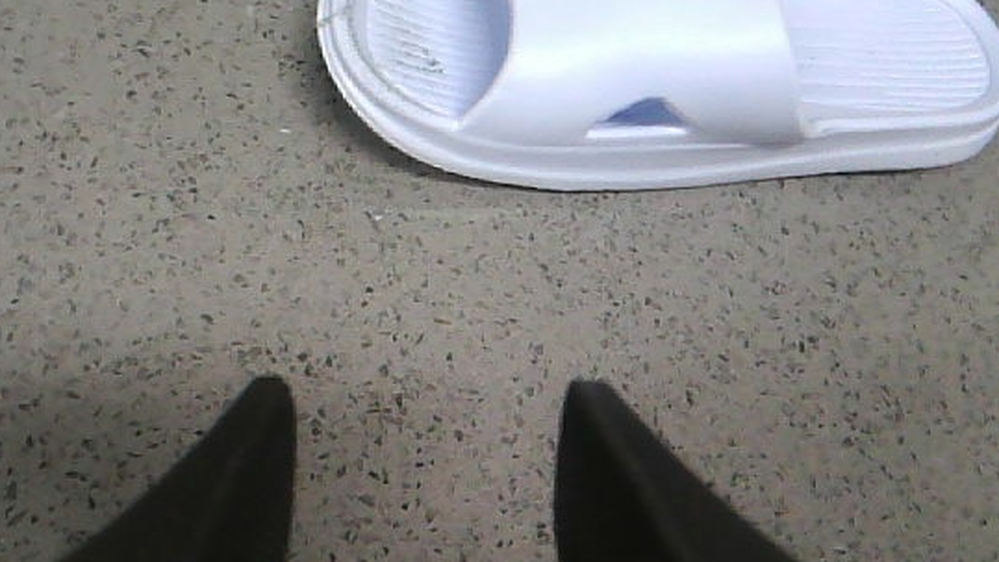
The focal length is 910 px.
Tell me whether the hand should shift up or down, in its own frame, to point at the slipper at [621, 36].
up
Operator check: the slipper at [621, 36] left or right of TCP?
right
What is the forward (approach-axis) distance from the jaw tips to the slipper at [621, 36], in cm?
15.0
